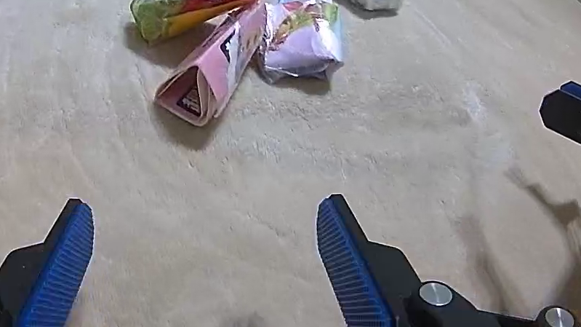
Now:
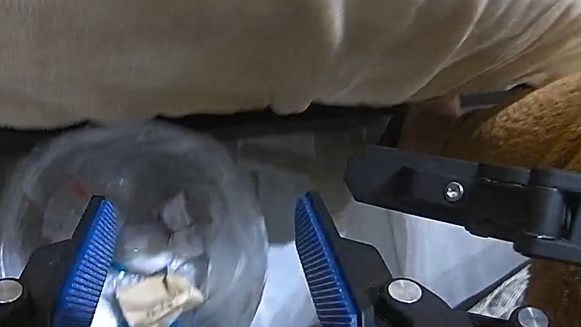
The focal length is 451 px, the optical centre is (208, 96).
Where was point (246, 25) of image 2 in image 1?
out of view
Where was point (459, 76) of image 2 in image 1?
out of view
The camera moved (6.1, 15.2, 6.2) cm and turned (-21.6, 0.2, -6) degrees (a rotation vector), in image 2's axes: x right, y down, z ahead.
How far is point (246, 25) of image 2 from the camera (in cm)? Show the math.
Same point in image 1: out of view, so can't triangulate
Estimated depth ≈ 16.7 cm
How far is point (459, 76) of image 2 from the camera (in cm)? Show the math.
Same point in image 1: out of view, so can't triangulate
Estimated depth ≈ 28.1 cm
